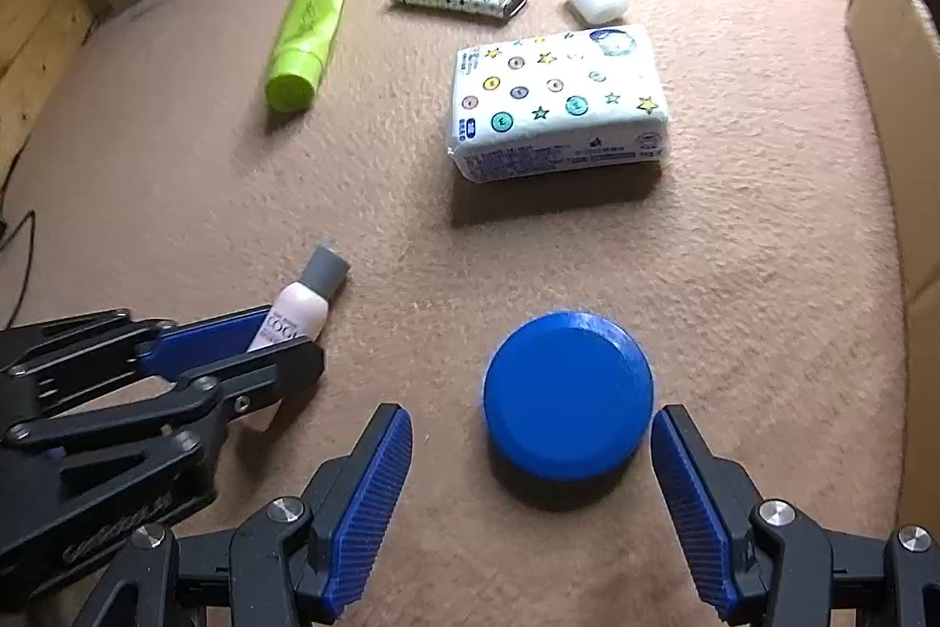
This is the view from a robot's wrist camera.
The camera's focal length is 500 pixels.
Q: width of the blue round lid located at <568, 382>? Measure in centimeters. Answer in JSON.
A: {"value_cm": 4.9}
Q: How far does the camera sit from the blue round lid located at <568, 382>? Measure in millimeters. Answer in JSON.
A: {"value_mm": 139}
